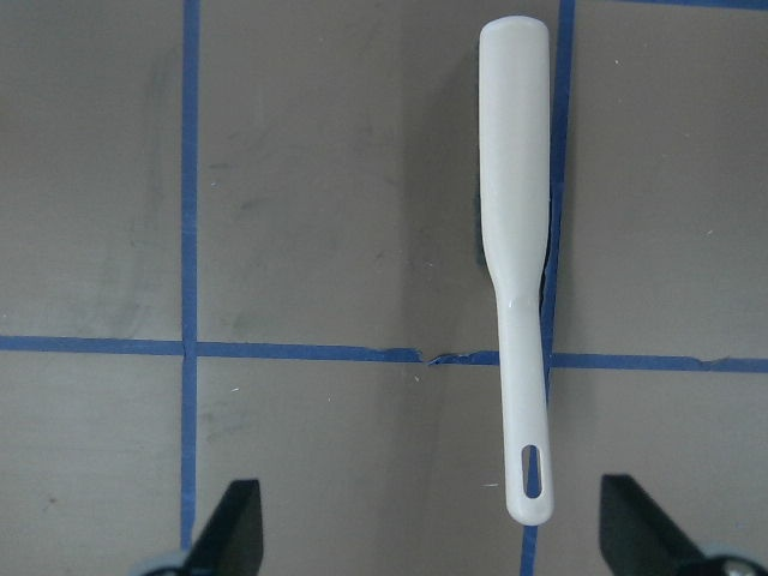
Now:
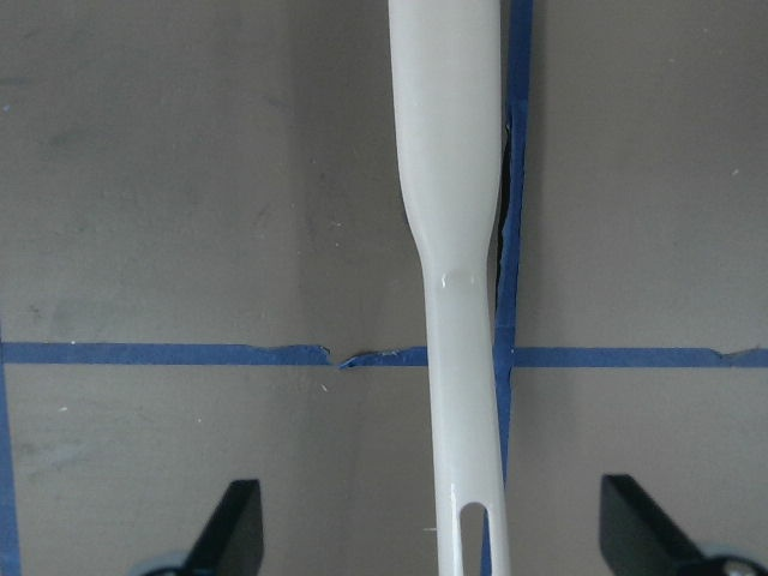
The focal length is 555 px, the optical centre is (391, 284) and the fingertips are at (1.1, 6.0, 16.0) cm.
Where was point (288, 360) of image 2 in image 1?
[392, 358]
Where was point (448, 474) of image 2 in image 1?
[513, 426]
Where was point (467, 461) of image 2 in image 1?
[526, 419]
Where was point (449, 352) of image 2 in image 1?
[515, 350]
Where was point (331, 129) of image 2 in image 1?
[429, 199]
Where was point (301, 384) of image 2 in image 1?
[401, 375]
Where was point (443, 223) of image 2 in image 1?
[511, 266]
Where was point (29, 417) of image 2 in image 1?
[212, 394]
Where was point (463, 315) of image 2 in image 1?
[524, 326]
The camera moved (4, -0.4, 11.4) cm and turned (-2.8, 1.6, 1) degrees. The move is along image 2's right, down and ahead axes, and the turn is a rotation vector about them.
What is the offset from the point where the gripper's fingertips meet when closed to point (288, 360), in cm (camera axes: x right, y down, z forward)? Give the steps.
Same point in image 1: (392, 358)
Lens distortion: small
Corrected for the turn = (392, 358) rotated by (2.8, -1.6, -1) degrees = (378, 331)
Disparity in x = 378 - 288 = 90 px
Pixels from centre = 378 - 391 = -13 px
Depth = (focal length × move right - pixels from centre × move ahead) / disparity = (555 × 4 - (-13) × 11.4) / 90 = (2220 - (-148.2)) / 90 = 2368.2 / 90 = 26.3 cm
Right of the camera = (x - centre x) × depth / focal length = (288 - 391) × 26.3 / 555 = -4.9 cm
Down from the camera = (y - centre y) × depth / focal length = (360 - 284) × 26.3 / 555 = 3.6 cm
From the fingertips = (right, down, depth) - fingertips = (-4.9, 3.6, 26.3) - (1.1, 6.0, 16.0) = (-6.0, -2.4, 10.3) cm
Is that point where the fingertips would close? no
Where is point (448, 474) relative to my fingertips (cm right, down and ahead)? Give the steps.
Same point in image 1: (513, 426)
Lens distortion: small
Corrected for the turn = (513, 426) rotated by (2.8, -1.6, -1) degrees = (498, 395)
Disparity in y = 395 - 474 = -79 px
Pixels from centre = 395 - 284 = 111 px
Depth = (focal length × move down - pixels from centre × move ahead) / disparity = (555 × (-0.4) - 111 × 11.4) / (-79) = (-222 - 1265.4) / (-79) = -1487.4 / (-79) = 18.8 cm
Right of the camera = (x - centre x) × depth / focal length = (448 - 391) × 18.8 / 555 = 1.9 cm
Down from the camera = (y - centre y) × depth / focal length = (474 - 284) × 18.8 / 555 = 6.4 cm
From the fingertips = (right, down, depth) - fingertips = (1.9, 6.4, 18.8) - (1.1, 6.0, 16.0) = (0.8, 0.4, 2.8) cm
Is that point where the fingertips would close? no
